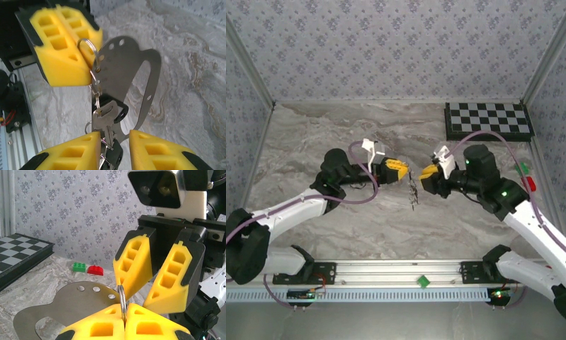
Estimate how far from the lens pixel column 23, row 261 is. Round it.
Answer:
53 centimeters
What's the distance from my viewpoint to pixel column 92, row 176? Round it.
Answer:
62 centimeters
Length of the straight line joining pixel column 3, row 191 and pixel column 23, row 261? Round it.
Answer:
36 centimeters
depth check: pixel column 152, row 295 vs pixel column 161, row 257, which is farther
Answer:
pixel column 161, row 257
Compare the depth of pixel column 129, row 273 and pixel column 221, row 170. Which is farther?
Answer:
pixel column 221, row 170
distance from pixel column 161, row 257 to pixel column 152, row 295? Round it.
Answer:
7 centimeters
Estimate the distance that separates pixel column 221, row 170 and pixel column 129, row 273. Round it.
Answer:
15 centimeters
Need depth of pixel column 3, row 191 from the camera. Round it.
Answer:
67 centimeters
